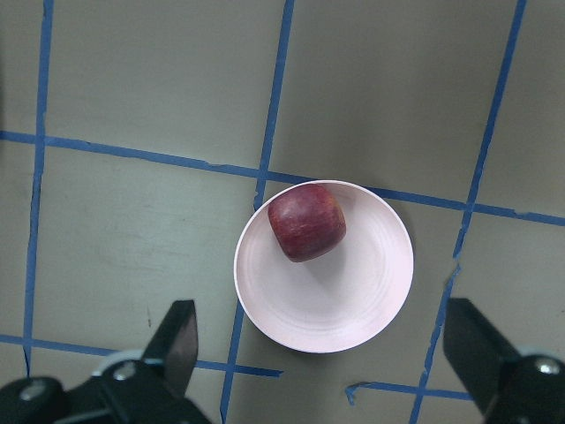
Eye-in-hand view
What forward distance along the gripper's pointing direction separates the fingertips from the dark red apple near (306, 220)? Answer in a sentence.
Depth-wise, along the approach, the dark red apple near (306, 220) lies in front of the fingers by 23.0 centimetres.

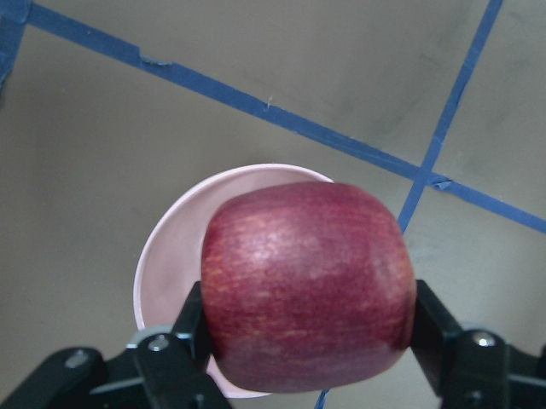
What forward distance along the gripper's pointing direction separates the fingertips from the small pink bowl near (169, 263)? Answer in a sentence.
Depth-wise, along the approach, the small pink bowl near (169, 263) lies in front of the fingers by 4.7 centimetres.

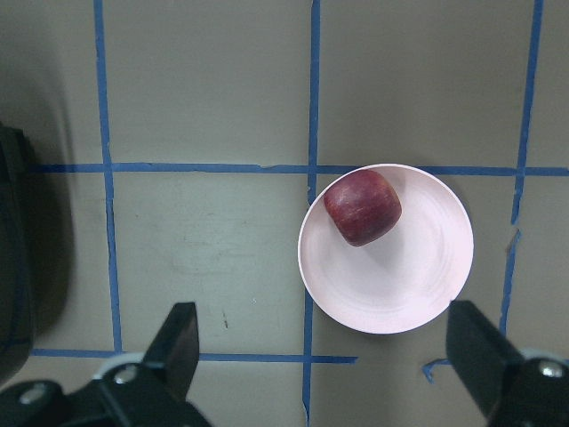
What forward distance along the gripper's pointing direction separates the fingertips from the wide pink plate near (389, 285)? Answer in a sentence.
Depth-wise, along the approach, the wide pink plate near (389, 285) lies in front of the fingers by 32.3 centimetres.

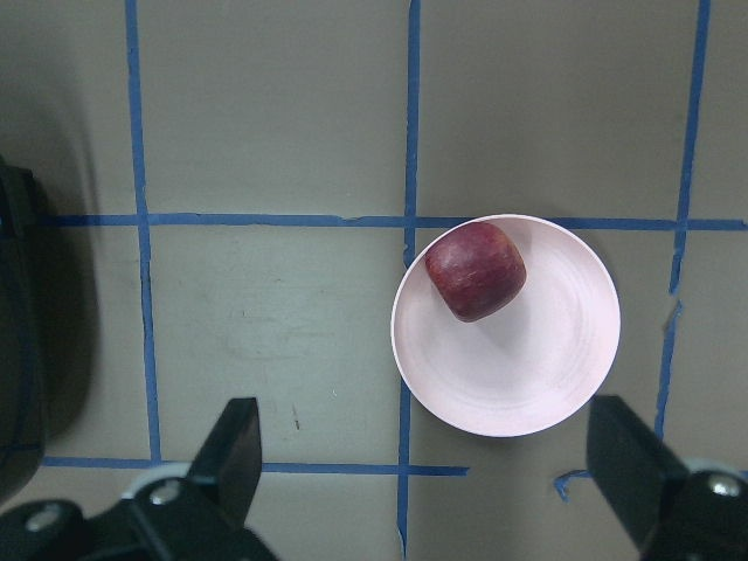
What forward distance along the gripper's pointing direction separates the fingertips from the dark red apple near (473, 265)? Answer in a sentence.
Depth-wise, along the approach, the dark red apple near (473, 265) lies in front of the fingers by 25.8 centimetres.

